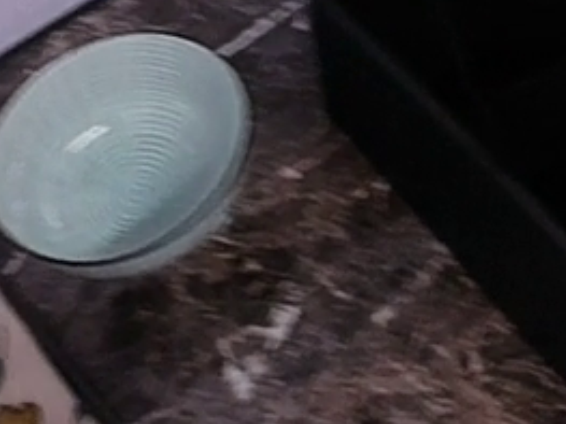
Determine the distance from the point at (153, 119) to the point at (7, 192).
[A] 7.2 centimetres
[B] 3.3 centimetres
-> [A]
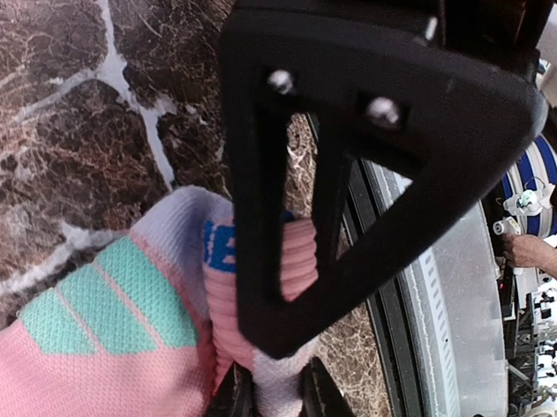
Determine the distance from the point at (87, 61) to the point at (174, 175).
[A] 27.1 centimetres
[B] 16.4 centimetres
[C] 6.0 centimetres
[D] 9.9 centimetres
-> [C]
